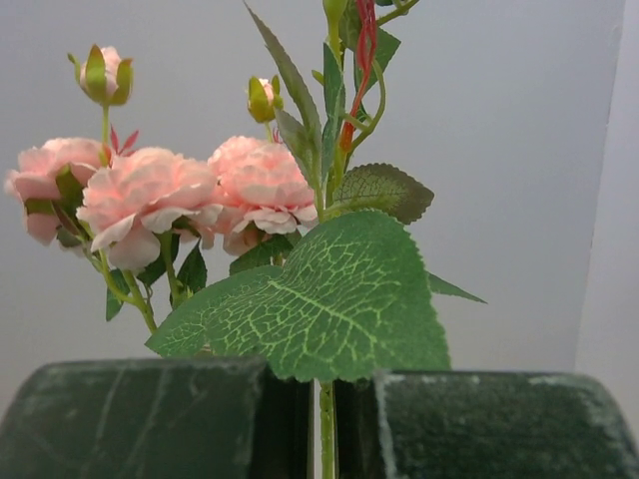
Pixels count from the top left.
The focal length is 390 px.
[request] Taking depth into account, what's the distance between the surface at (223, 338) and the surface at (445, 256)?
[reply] 45.9 centimetres
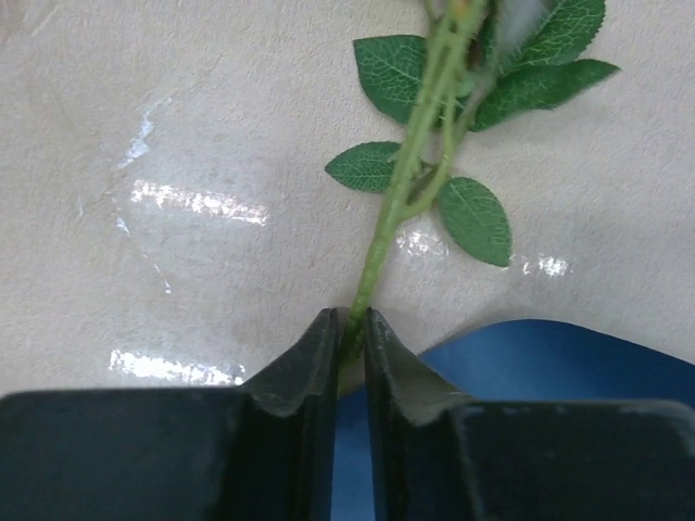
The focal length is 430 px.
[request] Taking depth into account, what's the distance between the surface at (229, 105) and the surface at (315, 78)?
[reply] 3.1 centimetres
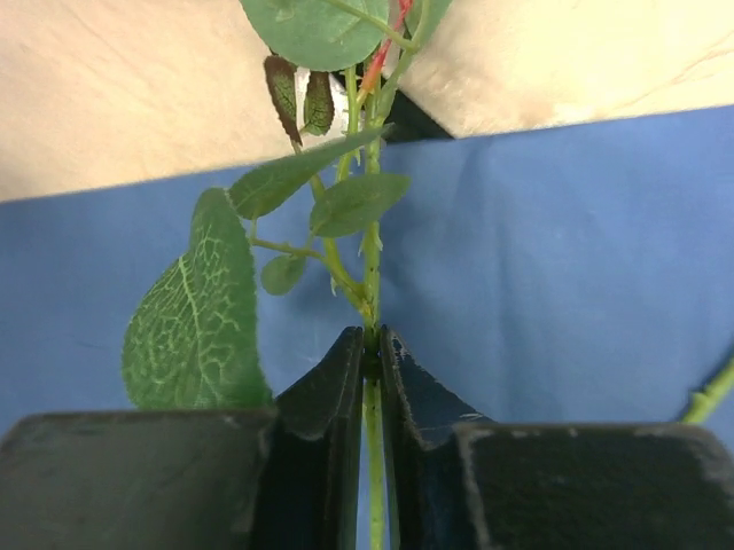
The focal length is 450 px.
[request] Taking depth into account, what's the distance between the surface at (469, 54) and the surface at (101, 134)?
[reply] 15.3 centimetres
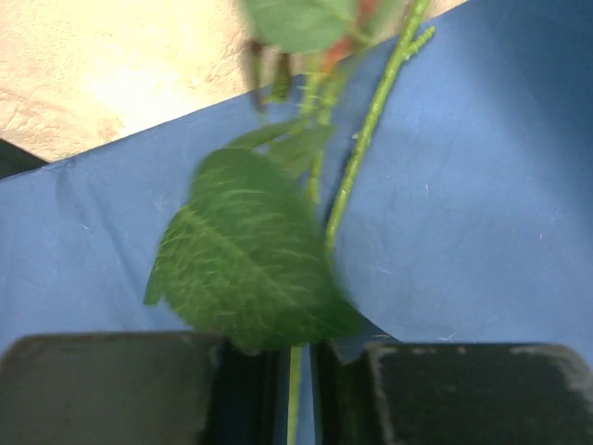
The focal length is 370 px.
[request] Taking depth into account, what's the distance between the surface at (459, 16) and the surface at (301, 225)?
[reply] 13.0 centimetres
